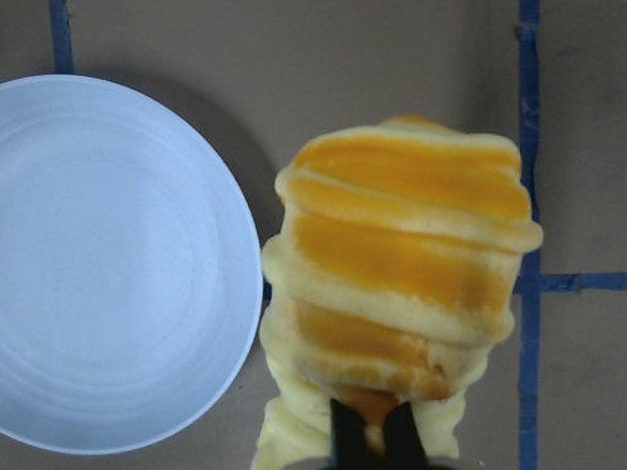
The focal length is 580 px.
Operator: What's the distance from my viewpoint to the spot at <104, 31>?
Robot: Somewhere near 12.0 in.
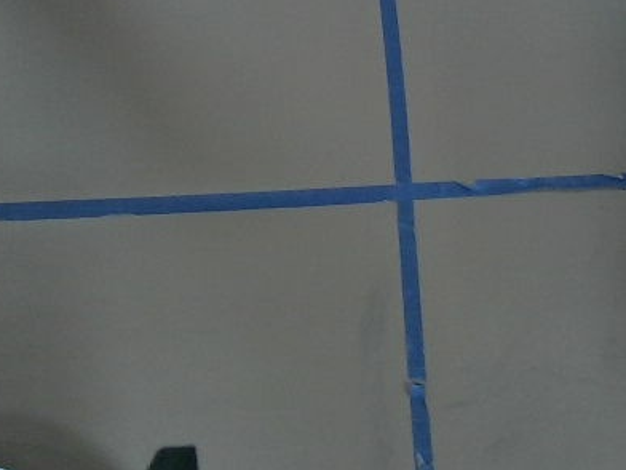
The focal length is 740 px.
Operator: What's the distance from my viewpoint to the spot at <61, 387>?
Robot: Somewhere near 15.5 in.
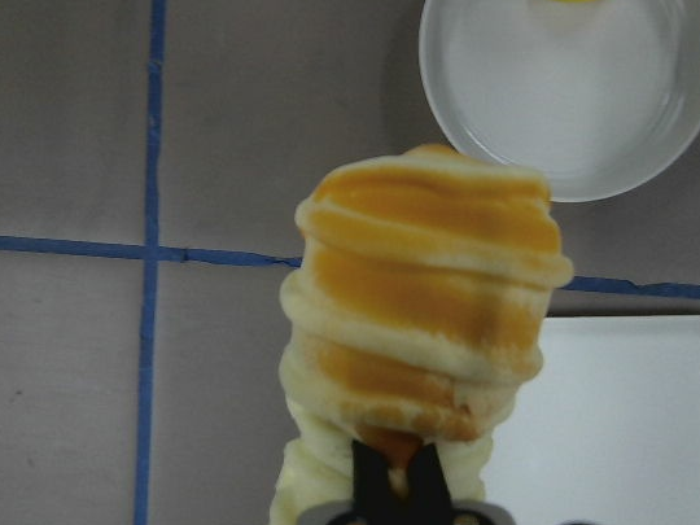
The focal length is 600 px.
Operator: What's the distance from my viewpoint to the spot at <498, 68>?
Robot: Somewhere near 16.1 in.
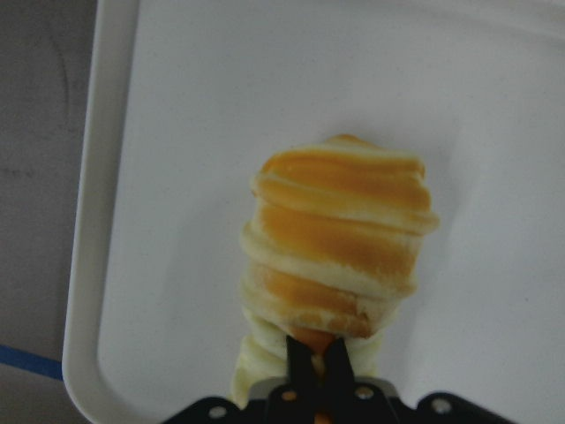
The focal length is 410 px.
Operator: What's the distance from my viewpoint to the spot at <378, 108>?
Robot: Somewhere near 6.5 in.
